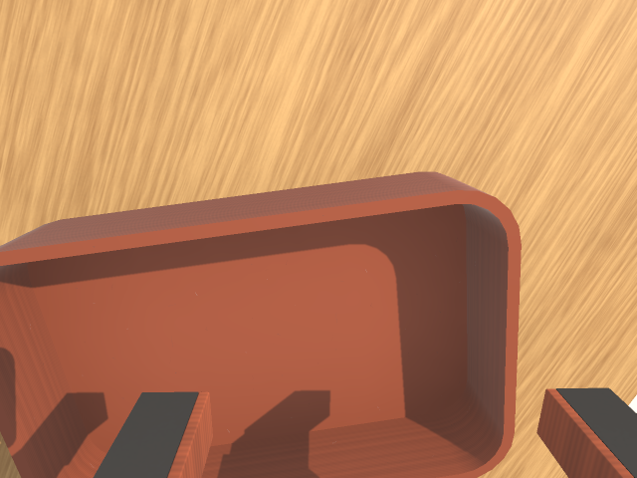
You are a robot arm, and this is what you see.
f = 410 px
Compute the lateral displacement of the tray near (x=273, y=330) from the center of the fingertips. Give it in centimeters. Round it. 3 centimeters left or so.
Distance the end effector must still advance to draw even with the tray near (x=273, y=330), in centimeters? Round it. About 6 centimeters.
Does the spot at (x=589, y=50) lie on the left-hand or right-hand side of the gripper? I'd say right.
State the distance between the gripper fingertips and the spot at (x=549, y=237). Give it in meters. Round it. Approximately 0.10 meters.
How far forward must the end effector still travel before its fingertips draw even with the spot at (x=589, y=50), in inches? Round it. 3 inches forward.
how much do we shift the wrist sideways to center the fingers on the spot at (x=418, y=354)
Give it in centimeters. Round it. Roughly 3 centimeters right for the spot at (x=418, y=354).
